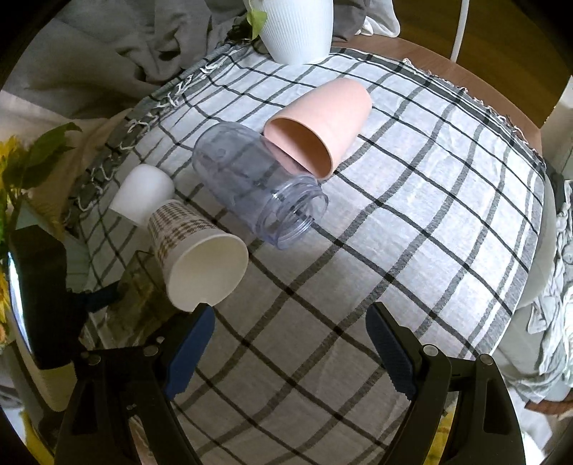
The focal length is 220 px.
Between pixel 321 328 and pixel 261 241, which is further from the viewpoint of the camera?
pixel 261 241

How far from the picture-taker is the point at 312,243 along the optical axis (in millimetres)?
191

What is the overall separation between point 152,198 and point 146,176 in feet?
0.087

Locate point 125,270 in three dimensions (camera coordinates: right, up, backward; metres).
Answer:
(-0.202, -0.031, -0.215)

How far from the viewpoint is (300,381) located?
0.160m

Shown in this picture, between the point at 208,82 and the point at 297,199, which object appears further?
the point at 208,82

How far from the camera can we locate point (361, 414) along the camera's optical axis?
0.141 m

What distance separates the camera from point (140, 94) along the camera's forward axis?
0.266 m

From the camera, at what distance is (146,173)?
187mm

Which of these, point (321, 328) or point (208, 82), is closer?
point (321, 328)

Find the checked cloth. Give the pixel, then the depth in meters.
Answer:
(411, 222), 0.179 meters

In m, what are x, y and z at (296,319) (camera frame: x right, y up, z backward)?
(0.006, -0.061, -0.176)

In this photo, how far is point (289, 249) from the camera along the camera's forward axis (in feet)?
0.635

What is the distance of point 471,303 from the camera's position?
14.6 cm

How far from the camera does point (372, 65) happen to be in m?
0.250

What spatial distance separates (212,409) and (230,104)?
386 millimetres

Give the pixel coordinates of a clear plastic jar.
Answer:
(258, 186)

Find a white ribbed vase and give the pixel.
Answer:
(297, 28)

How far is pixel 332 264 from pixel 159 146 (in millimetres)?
309

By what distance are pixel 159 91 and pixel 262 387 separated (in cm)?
48.2

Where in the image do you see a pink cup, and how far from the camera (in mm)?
(322, 121), 148 mm
